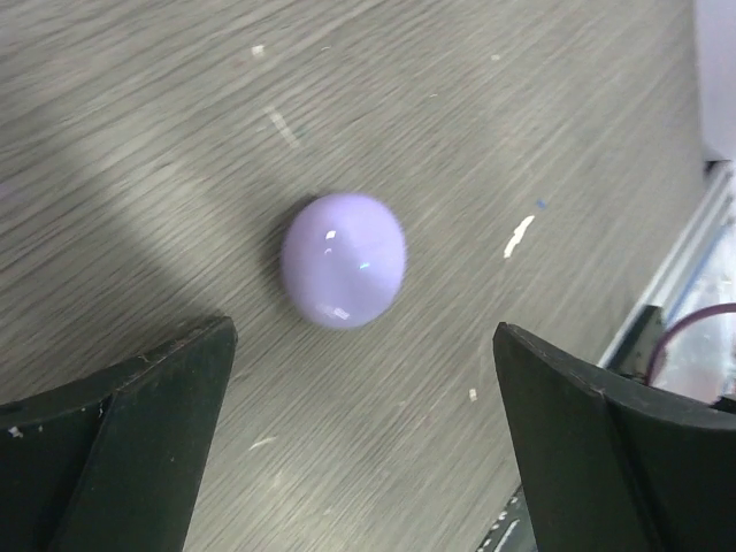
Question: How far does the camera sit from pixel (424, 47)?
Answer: ~18.6 cm

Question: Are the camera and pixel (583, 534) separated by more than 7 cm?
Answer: Yes

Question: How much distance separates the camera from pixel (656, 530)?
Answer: ~7.0 cm

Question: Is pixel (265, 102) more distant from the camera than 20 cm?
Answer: No

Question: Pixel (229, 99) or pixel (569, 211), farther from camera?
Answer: Pixel (569, 211)

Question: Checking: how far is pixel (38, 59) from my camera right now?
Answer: ~11.0 cm

